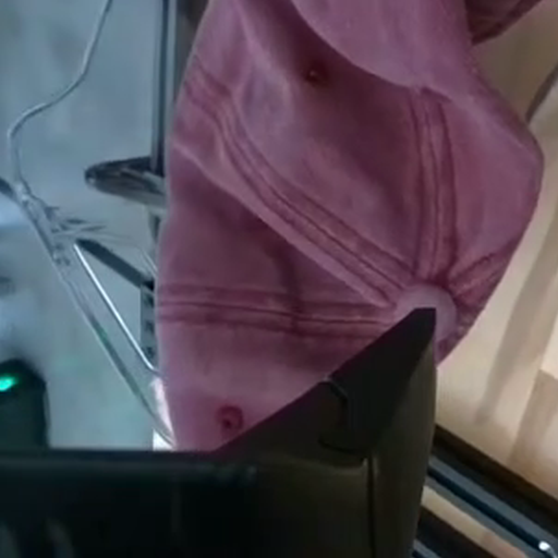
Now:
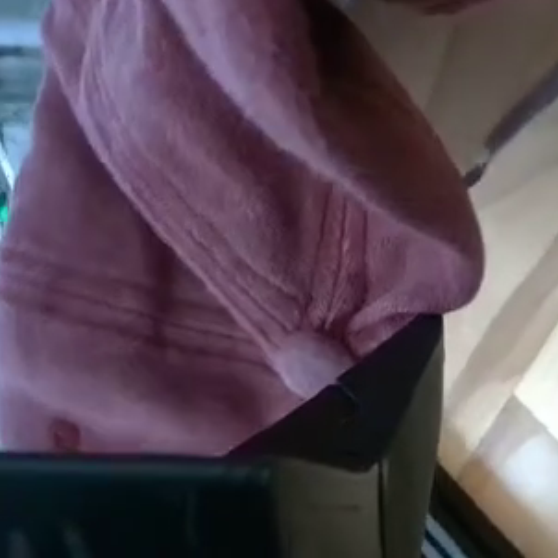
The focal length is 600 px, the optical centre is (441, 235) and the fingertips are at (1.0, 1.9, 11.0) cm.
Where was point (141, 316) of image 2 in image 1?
[282, 315]
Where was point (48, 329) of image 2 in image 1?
[214, 334]
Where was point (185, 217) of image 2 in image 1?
[322, 220]
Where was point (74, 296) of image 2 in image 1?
[231, 307]
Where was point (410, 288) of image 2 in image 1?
[490, 236]
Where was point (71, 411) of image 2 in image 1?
[234, 395]
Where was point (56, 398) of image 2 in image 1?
[223, 386]
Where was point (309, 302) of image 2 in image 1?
[416, 265]
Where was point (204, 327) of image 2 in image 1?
[328, 318]
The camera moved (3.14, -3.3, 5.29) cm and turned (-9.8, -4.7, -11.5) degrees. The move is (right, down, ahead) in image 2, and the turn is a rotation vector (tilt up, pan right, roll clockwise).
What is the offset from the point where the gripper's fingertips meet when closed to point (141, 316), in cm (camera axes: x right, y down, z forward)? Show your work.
Match in image 1: (282, 315)
Lens distortion: small
With the camera's turn undone = (282, 315) rotated by (9.8, 4.7, 11.5) degrees = (332, 184)
Parallax in x = 332 - 141 = 191 px
Pixels from centre = 332 - 441 = -109 px
Depth = (focal length * move right - pixels from centre * move ahead) / parallax = (600 * 3.14 - (-109) * 5.29) / 191 = (1884 - (-576.61)) / 191 = 2460.61 / 191 = 12.9 cm
Right of the camera = (x - centre x) * depth / focal length = (141 - 441) * 12.9 / 600 = -6.5 cm
Down from the camera = (y - centre y) * depth / focal length = (316 - 235) * 12.9 / 600 = 1.7 cm
From the fingertips = (right, down, depth) - fingertips = (-6.5, 1.7, 12.9) - (1.0, 1.9, 11.0) = (-7.5, -0.2, 1.9) cm
Between the fingers? no
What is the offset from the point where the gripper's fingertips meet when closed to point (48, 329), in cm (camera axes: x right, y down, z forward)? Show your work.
Match in image 1: (214, 334)
Lens distortion: small
With the camera's turn undone = (214, 334) rotated by (9.8, 4.7, 11.5) degrees = (265, 189)
Parallax in x = 265 - 48 = 217 px
Pixels from centre = 265 - 441 = -176 px
Depth = (focal length * move right - pixels from centre * move ahead) / parallax = (600 * 3.14 - (-176) * 5.29) / 217 = (1884 - (-931.04)) / 217 = 2815.04 / 217 = 13.0 cm
Right of the camera = (x - centre x) * depth / focal length = (48 - 441) * 13.0 / 600 = -8.5 cm
Down from the camera = (y - centre y) * depth / focal length = (329 - 235) * 13.0 / 600 = 2.0 cm
From the fingertips = (right, down, depth) - fingertips = (-8.5, 2.0, 13.0) - (1.0, 1.9, 11.0) = (-9.5, 0.1, 2.0) cm
Between the fingers? no
